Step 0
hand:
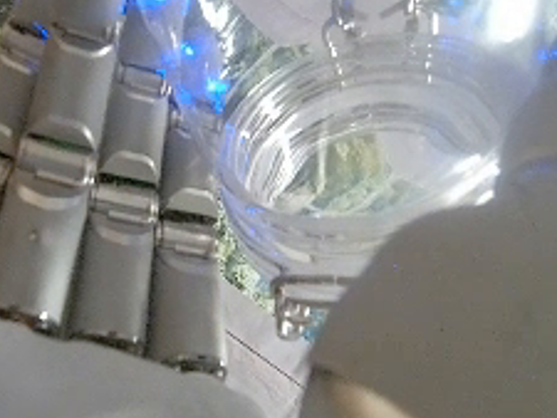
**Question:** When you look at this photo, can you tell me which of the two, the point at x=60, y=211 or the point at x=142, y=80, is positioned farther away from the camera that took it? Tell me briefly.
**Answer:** The point at x=142, y=80 is the more distant one.

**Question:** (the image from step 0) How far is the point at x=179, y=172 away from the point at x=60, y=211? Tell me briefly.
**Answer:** Best guess: 0.029 meters.

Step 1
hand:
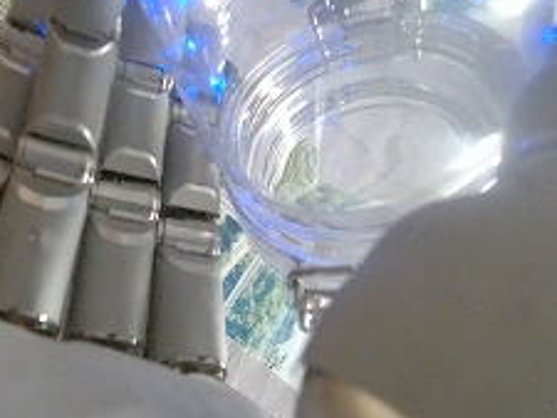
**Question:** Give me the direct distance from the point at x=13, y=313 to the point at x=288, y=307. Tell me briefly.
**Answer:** It's about 0.642 meters.

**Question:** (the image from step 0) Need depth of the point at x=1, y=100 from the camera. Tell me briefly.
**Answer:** Depth: 0.098 meters.

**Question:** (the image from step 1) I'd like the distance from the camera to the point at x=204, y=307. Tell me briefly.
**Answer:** Around 0.107 meters.

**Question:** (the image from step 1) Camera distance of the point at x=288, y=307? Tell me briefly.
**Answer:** Roughly 0.712 meters.

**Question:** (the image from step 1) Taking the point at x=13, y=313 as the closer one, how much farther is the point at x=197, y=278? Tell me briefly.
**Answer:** Something like 0.029 meters.

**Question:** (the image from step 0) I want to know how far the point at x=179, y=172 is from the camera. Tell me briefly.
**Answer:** That's 0.114 meters.

